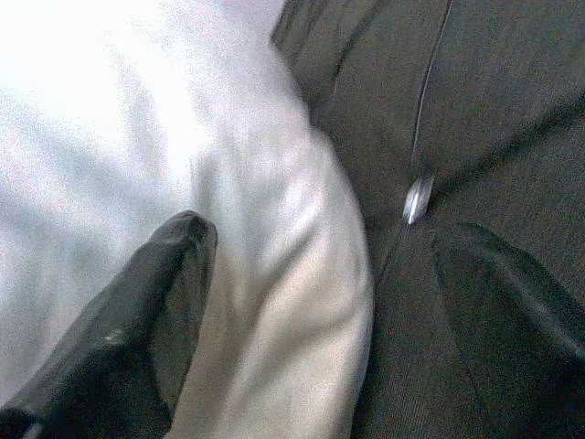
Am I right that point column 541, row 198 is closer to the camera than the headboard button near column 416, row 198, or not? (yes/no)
Yes
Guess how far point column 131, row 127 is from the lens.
I'd say 12.9 centimetres.
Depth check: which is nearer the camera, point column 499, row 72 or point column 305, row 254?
It's point column 305, row 254.
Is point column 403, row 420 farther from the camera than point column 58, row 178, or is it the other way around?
Point column 403, row 420 lies farther out.
